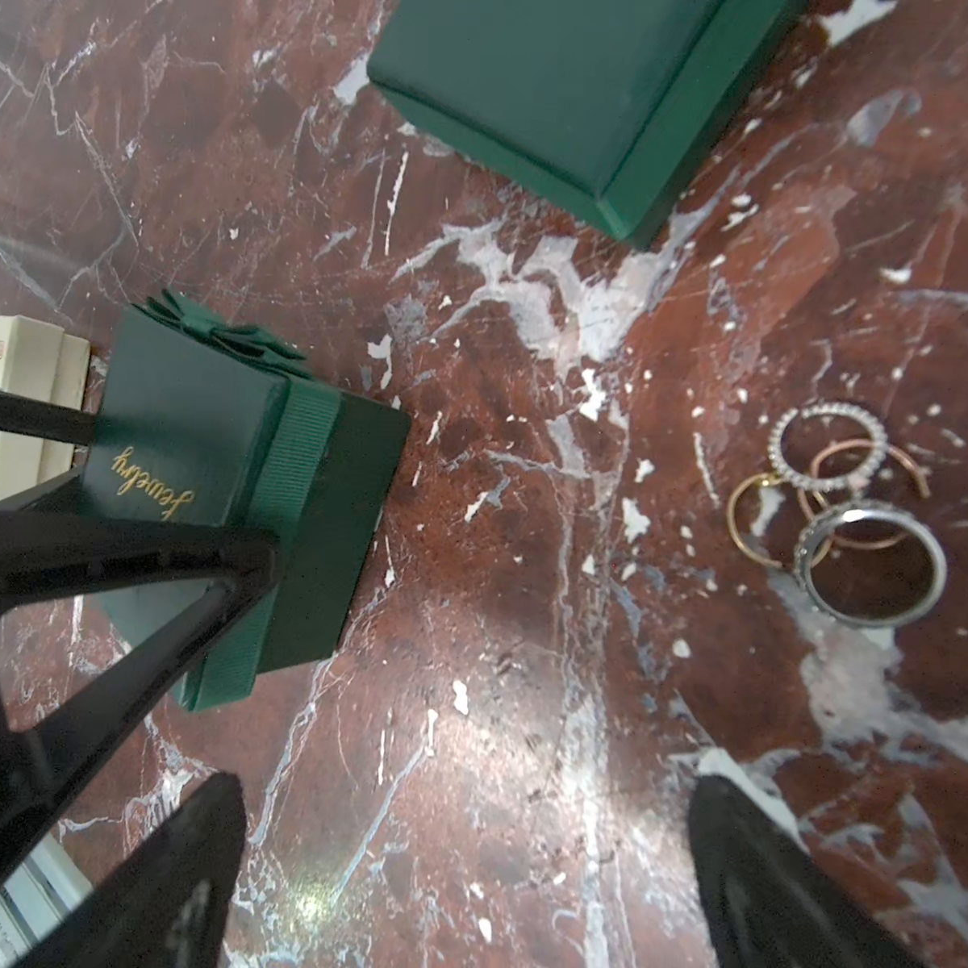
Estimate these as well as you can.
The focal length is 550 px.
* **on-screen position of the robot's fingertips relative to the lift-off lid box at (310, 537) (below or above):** Below
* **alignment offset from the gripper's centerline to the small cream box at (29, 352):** Left 22.3 cm, then up 2.1 cm
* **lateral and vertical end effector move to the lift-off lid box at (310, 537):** Left 4.4 cm, then up 0.7 cm
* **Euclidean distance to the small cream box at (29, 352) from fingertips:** 30.8 cm
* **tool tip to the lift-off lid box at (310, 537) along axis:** 6.9 cm
